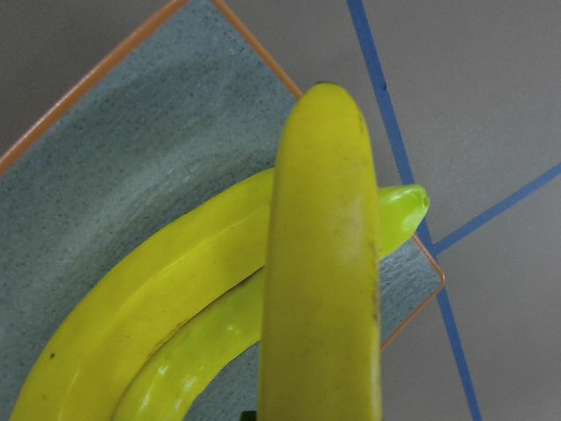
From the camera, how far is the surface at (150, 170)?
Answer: 17.9cm or so.
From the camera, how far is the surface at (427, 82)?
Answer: 28.1cm or so.
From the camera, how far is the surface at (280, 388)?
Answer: 12.3cm or so.
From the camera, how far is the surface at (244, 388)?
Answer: 23.1cm or so.
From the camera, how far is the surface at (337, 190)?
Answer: 14.2cm or so.
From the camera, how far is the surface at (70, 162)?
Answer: 16.6cm or so.
